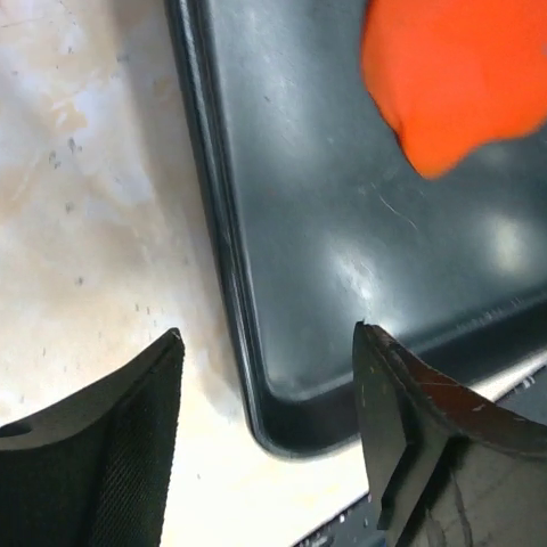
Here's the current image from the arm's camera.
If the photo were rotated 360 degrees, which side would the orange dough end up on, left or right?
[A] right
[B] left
A

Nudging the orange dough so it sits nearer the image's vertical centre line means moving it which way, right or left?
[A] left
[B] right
A

